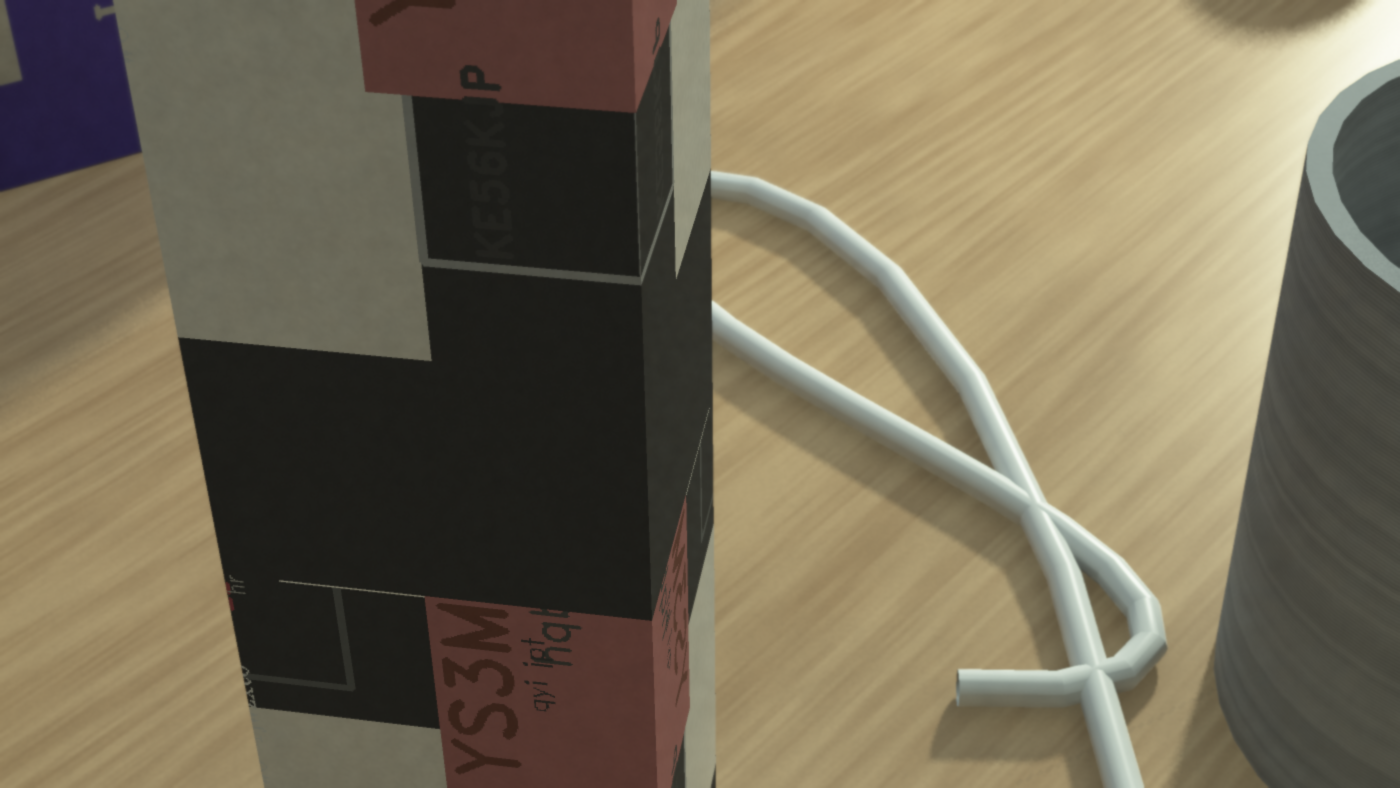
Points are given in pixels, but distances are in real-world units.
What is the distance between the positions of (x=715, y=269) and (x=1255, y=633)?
13.5 centimetres

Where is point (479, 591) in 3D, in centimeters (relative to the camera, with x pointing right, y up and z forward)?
(-2.2, -2.0, 21.8)

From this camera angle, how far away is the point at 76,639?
313 millimetres

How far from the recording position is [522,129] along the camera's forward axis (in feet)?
0.605

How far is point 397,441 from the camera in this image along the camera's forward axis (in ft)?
0.683

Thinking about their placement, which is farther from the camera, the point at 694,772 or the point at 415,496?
the point at 694,772

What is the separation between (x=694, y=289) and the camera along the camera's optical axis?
0.224m

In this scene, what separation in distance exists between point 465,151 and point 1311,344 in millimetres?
115

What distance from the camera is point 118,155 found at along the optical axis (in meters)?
0.417

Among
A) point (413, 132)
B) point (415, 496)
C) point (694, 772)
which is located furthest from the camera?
point (694, 772)

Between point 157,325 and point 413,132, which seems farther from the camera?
point 157,325

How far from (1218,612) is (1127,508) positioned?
25 mm

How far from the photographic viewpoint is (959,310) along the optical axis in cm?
37.5

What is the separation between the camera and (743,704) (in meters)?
0.301

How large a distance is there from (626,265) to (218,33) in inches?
1.57

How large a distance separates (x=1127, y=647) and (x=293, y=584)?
0.426 feet

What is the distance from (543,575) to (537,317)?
31mm

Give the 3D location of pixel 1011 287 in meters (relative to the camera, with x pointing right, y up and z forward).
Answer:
(0.054, 0.019, 0.381)

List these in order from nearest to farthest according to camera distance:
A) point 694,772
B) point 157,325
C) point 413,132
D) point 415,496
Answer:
point 413,132 < point 415,496 < point 694,772 < point 157,325

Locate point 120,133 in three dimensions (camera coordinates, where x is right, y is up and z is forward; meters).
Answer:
(-0.110, 0.049, 0.414)

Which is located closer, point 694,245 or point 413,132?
point 413,132

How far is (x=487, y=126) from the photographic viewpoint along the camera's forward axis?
0.606ft

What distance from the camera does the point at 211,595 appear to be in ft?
1.050
